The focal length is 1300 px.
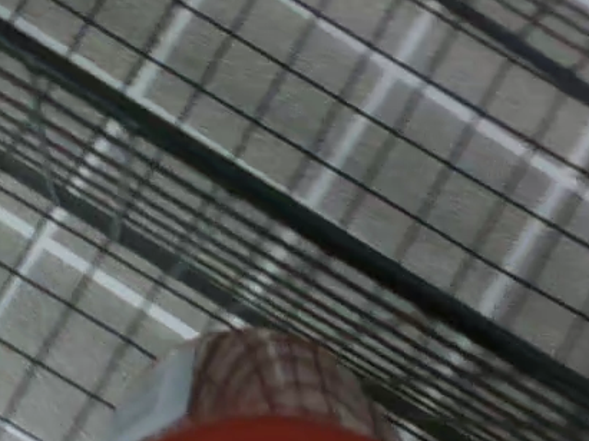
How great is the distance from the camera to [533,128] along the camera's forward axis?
1.038 feet

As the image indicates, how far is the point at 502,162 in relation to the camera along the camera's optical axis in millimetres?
315

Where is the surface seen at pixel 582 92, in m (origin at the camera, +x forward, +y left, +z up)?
(0.318, -0.069, 0.030)

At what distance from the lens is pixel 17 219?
30.1 cm

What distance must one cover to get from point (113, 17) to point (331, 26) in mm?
52

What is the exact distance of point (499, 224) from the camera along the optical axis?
31.3cm

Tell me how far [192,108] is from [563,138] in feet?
0.29

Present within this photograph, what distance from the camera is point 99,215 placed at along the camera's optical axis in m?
0.30

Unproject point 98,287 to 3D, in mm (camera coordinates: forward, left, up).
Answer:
(300, 46, -15)

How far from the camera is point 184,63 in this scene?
1.019 ft

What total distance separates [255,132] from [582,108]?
7.8 centimetres

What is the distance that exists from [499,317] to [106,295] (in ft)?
0.30

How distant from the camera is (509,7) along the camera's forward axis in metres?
0.32

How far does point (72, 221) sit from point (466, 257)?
3.68 inches

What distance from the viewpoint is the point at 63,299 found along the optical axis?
0.979ft

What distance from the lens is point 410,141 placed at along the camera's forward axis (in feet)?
1.02

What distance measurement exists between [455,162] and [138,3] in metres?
0.08

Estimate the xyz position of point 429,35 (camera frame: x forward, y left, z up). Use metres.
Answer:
(0.315, -0.032, 0.044)
